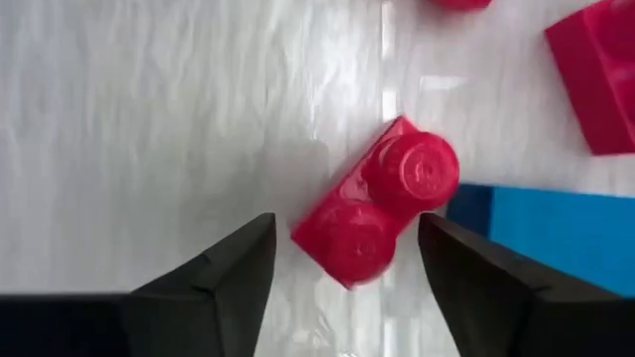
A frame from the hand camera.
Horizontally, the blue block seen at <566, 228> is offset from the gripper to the right.
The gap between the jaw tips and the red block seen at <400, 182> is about 26 mm.
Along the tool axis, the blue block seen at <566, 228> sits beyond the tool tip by 6 mm.
